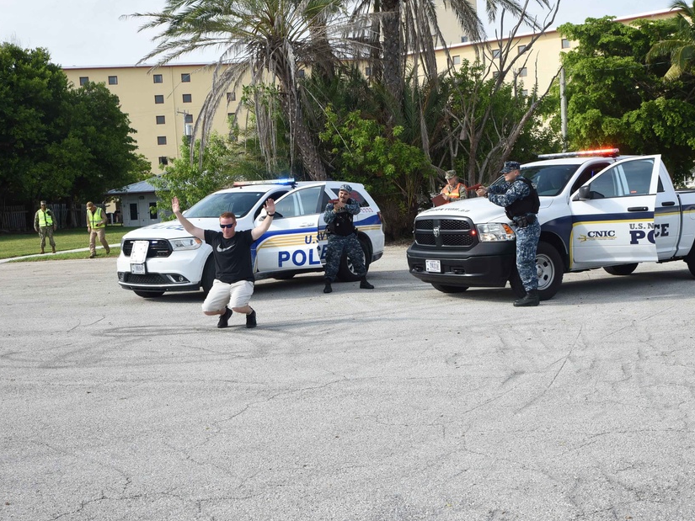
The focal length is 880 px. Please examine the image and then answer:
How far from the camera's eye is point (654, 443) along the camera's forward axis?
5.30 m

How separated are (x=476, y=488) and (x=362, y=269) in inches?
397

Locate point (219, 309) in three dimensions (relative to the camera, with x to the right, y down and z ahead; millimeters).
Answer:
(-1541, 588, 10595)

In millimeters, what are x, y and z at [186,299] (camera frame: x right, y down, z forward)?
(-2563, 618, 14029)

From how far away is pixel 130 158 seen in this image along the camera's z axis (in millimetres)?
67758

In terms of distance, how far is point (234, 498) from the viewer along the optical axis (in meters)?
4.57

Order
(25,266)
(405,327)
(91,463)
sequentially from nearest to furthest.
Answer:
(91,463)
(405,327)
(25,266)

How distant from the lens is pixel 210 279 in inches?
520

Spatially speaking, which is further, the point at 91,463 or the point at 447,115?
the point at 447,115

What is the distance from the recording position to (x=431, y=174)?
83.0ft

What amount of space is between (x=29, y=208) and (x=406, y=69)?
45.0 m

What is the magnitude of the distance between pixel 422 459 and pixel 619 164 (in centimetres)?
876

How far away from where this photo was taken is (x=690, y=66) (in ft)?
166

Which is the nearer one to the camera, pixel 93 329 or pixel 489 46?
pixel 93 329

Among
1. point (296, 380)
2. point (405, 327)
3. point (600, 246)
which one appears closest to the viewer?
point (296, 380)

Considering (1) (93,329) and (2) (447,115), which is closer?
(1) (93,329)

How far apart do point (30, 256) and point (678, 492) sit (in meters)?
26.8

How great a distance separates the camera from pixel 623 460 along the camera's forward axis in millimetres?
4982

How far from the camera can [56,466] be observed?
5213mm

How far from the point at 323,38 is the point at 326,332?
1482cm

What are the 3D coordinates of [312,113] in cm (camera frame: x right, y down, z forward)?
(-102, -426, 2538)

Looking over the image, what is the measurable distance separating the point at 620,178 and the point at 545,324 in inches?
147

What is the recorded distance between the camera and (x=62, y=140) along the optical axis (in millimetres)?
58627
